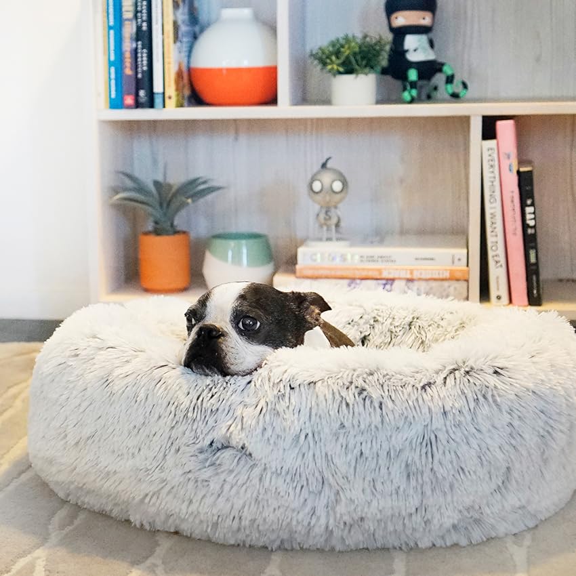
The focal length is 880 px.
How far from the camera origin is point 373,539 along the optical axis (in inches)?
45.1

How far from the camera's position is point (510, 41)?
2051mm

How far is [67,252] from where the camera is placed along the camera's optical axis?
233cm

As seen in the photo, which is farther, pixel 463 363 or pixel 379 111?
pixel 379 111

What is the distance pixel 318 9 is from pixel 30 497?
1.34 m

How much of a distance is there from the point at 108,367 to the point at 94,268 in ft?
2.44

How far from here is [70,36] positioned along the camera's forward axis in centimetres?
221

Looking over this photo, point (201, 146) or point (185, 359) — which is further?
point (201, 146)

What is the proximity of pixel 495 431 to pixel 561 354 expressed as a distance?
0.55 ft

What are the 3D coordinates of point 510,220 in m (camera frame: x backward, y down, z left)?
(-1.87, -0.14, -0.47)

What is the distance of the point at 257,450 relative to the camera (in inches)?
44.8

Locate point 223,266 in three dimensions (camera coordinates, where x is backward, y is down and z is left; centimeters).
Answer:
(-200, -5, 15)

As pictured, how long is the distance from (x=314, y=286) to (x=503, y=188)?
45 centimetres

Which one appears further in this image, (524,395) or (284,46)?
(284,46)

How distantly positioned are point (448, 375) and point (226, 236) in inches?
40.6

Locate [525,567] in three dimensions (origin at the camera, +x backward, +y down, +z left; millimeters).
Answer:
(-1096, 349, -297)

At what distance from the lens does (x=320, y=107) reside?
184cm

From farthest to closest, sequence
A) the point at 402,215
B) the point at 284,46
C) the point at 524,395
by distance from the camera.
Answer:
the point at 402,215
the point at 284,46
the point at 524,395

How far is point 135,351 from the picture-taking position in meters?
1.29

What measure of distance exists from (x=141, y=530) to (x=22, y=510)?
189 mm

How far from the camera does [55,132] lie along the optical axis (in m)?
2.28

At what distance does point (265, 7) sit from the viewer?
212 cm

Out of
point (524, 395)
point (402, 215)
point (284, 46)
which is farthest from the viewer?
point (402, 215)
